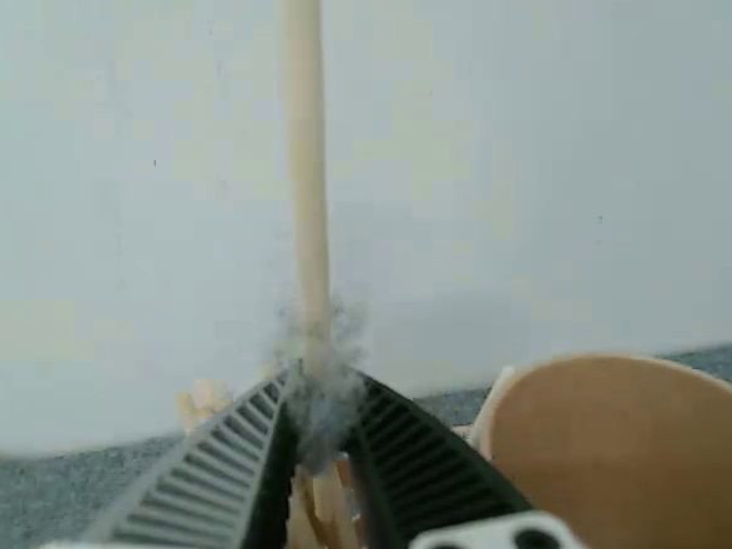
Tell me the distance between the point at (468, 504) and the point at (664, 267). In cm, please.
Roughly 36.0 cm.
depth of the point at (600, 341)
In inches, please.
Looks like 16.3 in.
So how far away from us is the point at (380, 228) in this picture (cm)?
Maybe 32.9 cm.
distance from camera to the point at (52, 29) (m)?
The camera is 0.243 m from the point at (52, 29).
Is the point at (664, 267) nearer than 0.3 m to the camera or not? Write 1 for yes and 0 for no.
0
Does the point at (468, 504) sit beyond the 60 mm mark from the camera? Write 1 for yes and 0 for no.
1
